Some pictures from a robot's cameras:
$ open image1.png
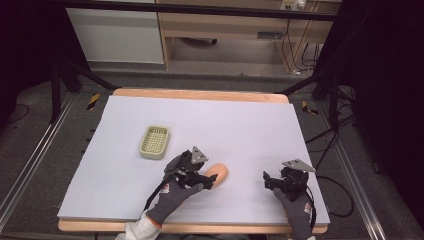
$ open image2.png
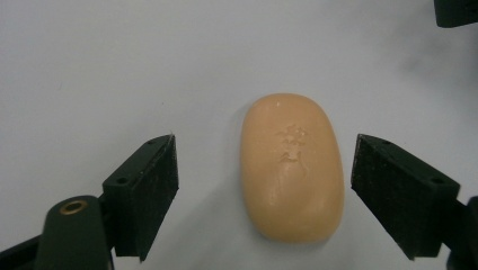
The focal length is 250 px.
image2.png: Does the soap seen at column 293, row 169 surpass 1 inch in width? Yes.
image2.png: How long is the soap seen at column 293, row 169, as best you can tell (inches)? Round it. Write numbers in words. Three inches.
